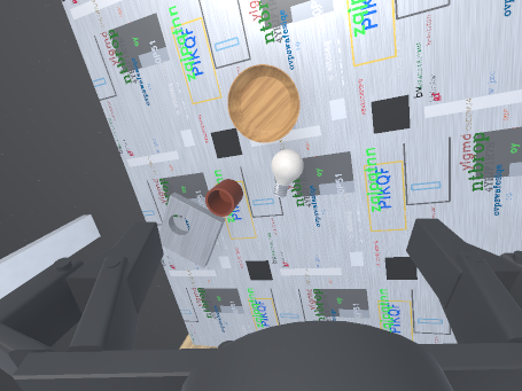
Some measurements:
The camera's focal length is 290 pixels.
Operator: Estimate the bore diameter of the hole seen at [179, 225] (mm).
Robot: ~35mm
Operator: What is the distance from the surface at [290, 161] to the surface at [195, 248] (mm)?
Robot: ~210mm
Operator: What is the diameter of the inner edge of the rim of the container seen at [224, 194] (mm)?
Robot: ~33mm
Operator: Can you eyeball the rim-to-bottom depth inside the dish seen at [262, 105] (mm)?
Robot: ~12mm
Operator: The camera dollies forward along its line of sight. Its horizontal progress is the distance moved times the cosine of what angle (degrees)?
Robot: ~62°
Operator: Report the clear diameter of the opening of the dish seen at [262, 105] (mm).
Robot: ~82mm
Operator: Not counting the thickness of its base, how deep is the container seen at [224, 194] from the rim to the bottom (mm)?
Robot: ~34mm
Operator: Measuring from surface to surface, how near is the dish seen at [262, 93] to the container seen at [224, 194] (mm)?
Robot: ~66mm
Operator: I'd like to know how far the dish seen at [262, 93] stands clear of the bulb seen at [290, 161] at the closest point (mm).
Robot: ~13mm
